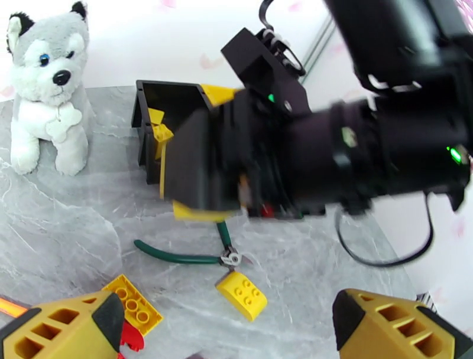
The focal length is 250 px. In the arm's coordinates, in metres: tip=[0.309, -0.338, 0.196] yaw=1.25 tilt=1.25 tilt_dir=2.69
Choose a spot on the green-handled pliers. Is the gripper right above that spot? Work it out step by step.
Green-handled pliers: at (177, 258)
Spot straight below the gripper: (165, 341)
Error right in the image ~ 0.004 m
Error up in the image ~ 0.102 m
Image right, in the arm's axes = (cos(yaw), sin(yaw)) = (cos(1.25), sin(1.25)) = (0.315, 0.949)
Image up, in the arm's axes = (-sin(yaw), cos(yaw)) = (-0.949, 0.315)
Move = error right * image right + error up * image up = 0.004 * (0.315, 0.949) + 0.102 * (-0.949, 0.315) = (-0.096, 0.036) m
Goal = tip + move = (0.309, -0.338) + (-0.096, 0.036) = (0.213, -0.302) m
Distance to move = sqrt((-0.096)**2 + 0.036**2) = 0.103 m
Lined up (within 0.02 m)? 0.103 >= 0.02, so no
